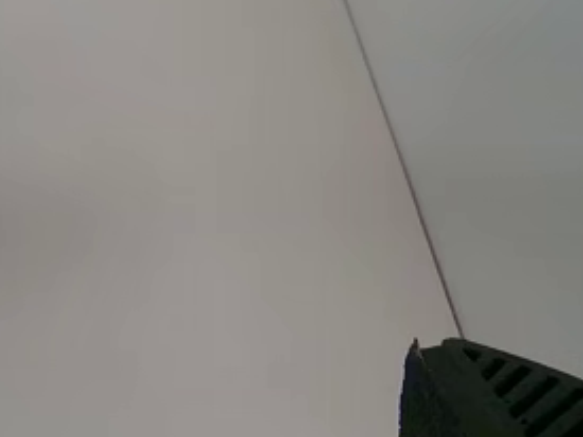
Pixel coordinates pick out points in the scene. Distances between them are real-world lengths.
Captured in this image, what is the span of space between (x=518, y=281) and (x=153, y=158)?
21.5cm

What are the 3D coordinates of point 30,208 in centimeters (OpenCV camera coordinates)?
(-14.1, -0.6, 44.1)

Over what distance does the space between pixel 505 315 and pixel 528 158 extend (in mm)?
87

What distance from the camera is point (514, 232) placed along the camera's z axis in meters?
0.476

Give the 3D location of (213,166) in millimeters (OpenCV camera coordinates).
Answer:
(-47, -30, 499)

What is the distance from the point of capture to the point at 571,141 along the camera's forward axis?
0.440 m

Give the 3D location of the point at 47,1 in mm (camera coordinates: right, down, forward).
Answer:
(-150, -133, 512)

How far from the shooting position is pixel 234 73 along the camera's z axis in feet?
1.770

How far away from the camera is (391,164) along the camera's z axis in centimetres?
55.1

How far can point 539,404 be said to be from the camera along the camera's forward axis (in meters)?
0.098

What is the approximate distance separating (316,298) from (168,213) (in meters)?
0.097

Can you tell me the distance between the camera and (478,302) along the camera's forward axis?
0.501 m

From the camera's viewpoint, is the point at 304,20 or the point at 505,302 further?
the point at 304,20

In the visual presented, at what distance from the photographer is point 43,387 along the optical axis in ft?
1.302

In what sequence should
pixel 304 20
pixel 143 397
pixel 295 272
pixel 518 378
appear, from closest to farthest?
pixel 518 378 < pixel 143 397 < pixel 295 272 < pixel 304 20

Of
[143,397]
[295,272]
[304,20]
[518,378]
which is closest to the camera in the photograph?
[518,378]

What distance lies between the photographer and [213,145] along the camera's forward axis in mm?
507

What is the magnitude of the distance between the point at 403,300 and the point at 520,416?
0.411 metres

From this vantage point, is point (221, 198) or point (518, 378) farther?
point (221, 198)

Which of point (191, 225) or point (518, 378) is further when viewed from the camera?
point (191, 225)

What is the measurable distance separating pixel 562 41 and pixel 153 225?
0.749 feet

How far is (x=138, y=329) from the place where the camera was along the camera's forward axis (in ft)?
1.415

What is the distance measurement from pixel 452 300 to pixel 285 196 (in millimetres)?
119
